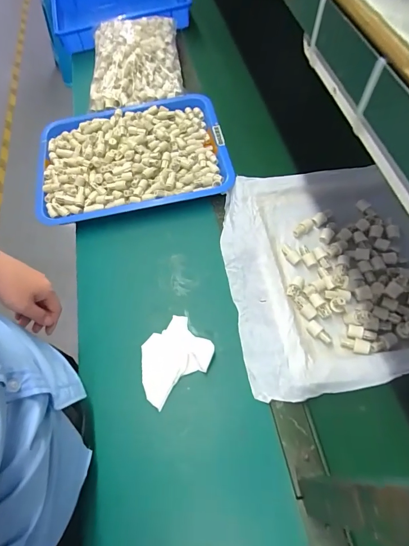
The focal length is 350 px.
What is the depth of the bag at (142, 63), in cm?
95.9
